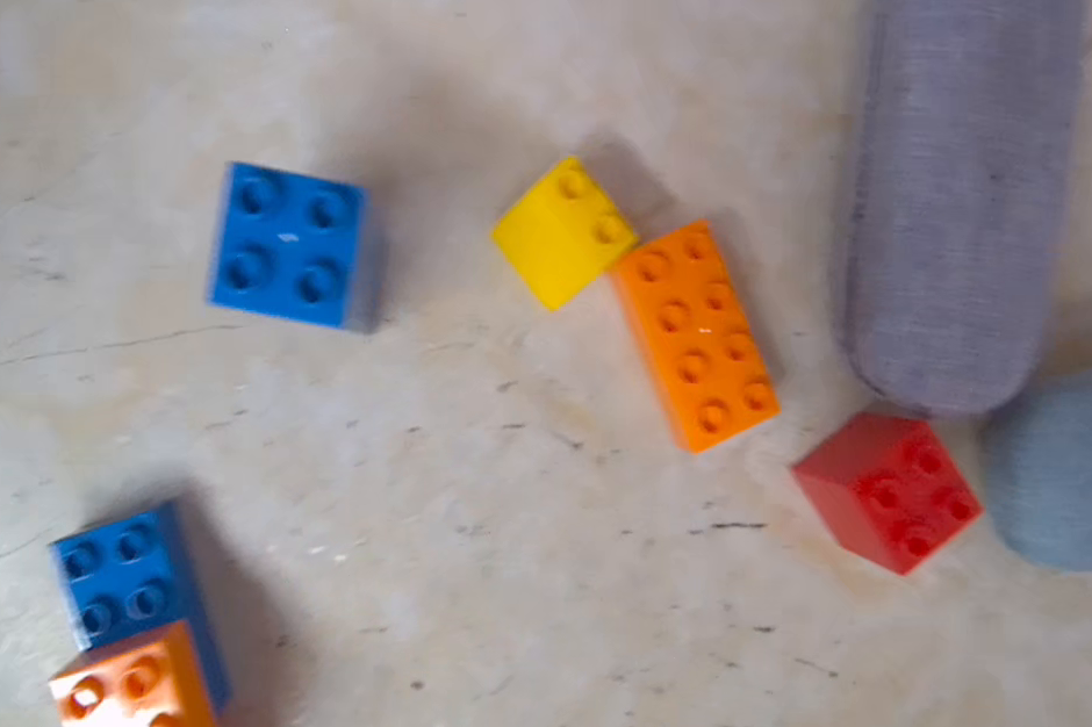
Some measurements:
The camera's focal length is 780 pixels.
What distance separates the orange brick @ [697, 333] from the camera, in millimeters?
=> approx. 250 millimeters
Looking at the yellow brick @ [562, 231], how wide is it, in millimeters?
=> approx. 35 millimeters
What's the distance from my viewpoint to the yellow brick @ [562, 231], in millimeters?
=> approx. 236 millimeters
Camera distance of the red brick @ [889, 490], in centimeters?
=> approx. 23.5 centimeters
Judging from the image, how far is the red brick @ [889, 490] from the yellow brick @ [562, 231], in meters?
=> approx. 0.122 meters
